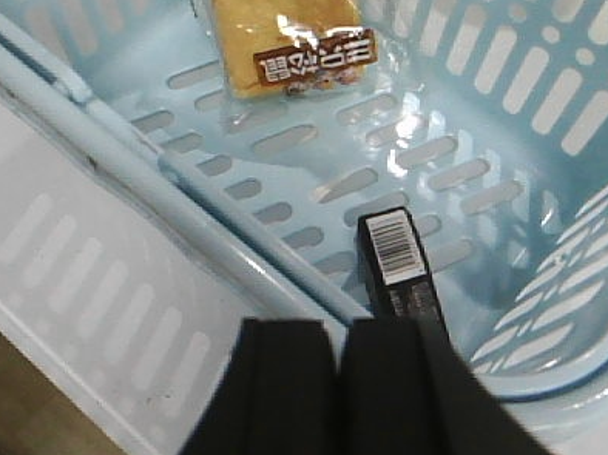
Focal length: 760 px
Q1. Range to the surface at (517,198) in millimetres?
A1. 416 mm

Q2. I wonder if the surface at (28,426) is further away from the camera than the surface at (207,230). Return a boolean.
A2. true

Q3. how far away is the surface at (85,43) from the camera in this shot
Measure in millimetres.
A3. 406 mm

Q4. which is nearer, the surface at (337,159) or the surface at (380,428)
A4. the surface at (380,428)

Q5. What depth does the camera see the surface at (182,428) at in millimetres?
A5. 373 mm

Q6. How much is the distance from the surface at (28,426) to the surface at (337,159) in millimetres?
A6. 850 mm

